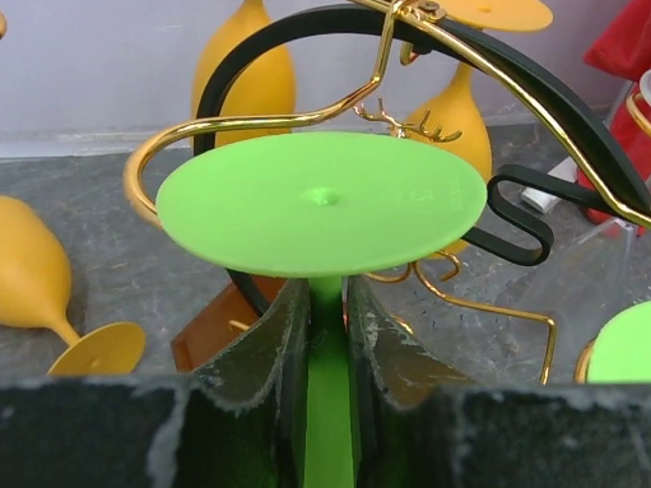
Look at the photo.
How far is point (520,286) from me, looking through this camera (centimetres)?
Roughly 47.8 cm.
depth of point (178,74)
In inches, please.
Roughly 20.9 in.
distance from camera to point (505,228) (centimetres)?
Roughly 52.8 cm.
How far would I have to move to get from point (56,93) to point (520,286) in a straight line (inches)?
Roughly 20.3 in.
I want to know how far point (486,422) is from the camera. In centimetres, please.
Roughly 3.2 cm.
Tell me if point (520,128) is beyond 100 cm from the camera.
No.
